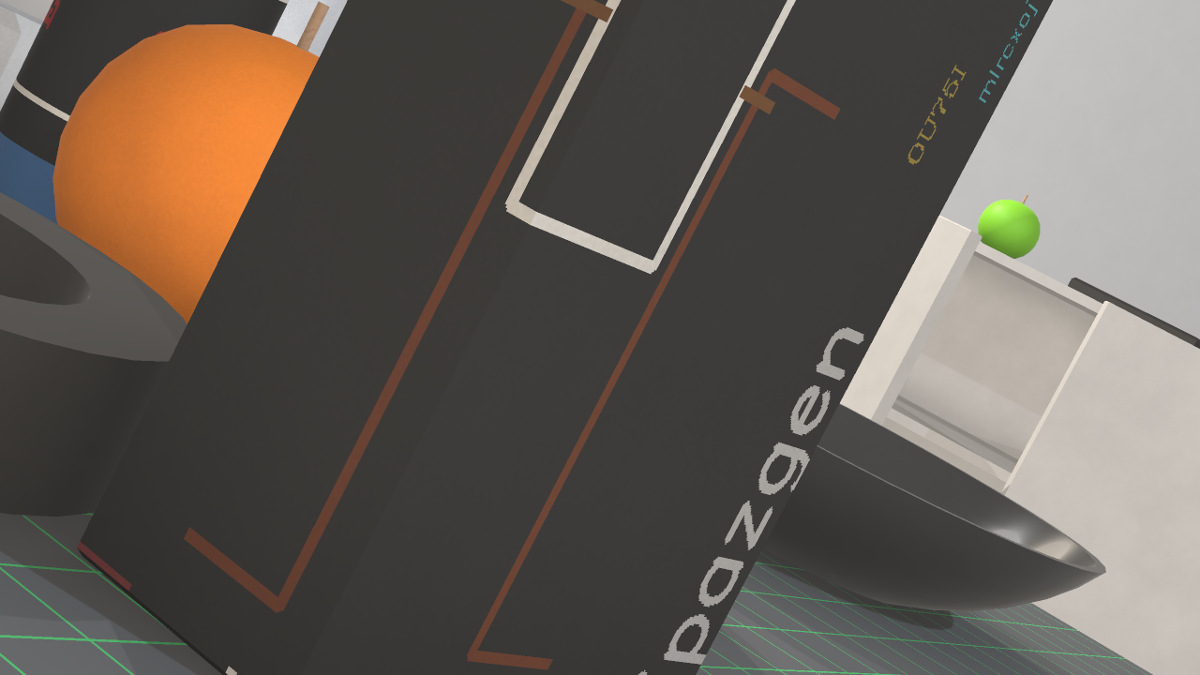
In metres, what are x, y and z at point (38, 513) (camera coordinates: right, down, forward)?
(-0.075, 0.024, 0.288)

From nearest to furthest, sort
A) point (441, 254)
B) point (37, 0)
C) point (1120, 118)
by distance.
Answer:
point (441, 254) → point (37, 0) → point (1120, 118)

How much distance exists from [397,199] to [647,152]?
0.03 metres

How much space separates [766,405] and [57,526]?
100 mm

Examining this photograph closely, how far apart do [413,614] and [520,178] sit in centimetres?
5.7

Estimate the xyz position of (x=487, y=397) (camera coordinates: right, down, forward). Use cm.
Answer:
(-1.4, 0.7, 26.0)

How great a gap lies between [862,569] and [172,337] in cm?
26.5

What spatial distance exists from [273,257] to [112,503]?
39 mm

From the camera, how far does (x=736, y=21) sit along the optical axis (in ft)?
0.86

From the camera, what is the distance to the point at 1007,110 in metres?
4.45

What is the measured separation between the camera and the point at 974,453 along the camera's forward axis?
6.638ft

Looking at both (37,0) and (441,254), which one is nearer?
(441,254)

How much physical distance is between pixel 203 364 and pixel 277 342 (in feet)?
0.04

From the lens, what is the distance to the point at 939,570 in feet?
1.75

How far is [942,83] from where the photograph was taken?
0.30 meters

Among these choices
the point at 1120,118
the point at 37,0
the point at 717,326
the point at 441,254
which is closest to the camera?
the point at 441,254

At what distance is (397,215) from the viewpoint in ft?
0.86

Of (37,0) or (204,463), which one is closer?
(204,463)

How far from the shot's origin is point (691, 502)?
1.002ft

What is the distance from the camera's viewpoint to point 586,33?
25.2 cm

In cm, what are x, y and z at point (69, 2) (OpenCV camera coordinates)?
(-11.9, -7.6, 48.5)

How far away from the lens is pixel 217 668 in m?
0.27
